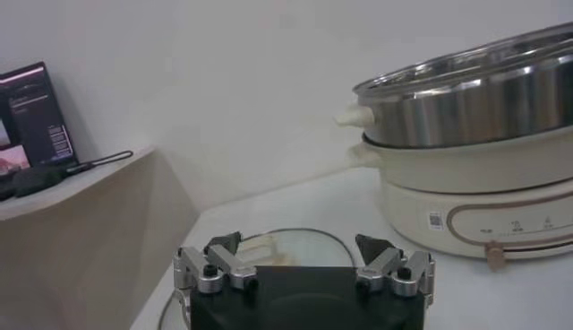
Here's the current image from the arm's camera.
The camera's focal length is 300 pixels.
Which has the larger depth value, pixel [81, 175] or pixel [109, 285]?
Probably pixel [109, 285].
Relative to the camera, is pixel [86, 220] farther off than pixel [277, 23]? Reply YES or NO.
YES
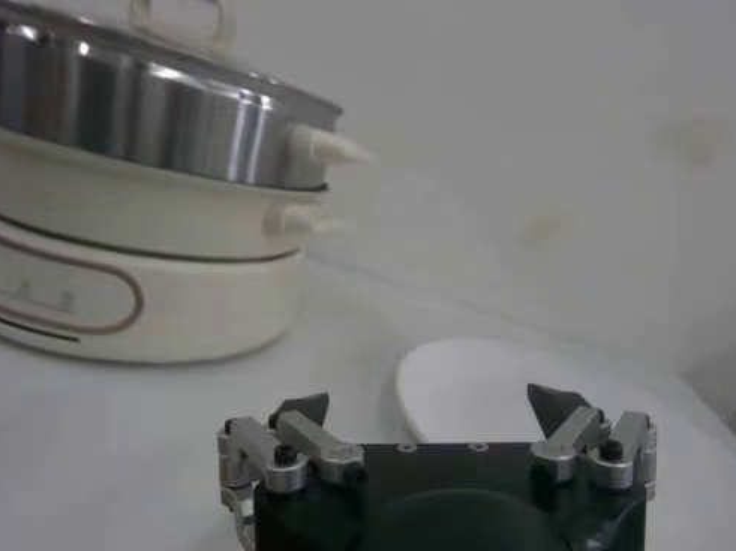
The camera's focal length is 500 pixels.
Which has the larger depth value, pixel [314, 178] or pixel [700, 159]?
Probably pixel [700, 159].
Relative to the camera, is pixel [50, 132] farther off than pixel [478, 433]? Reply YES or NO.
NO
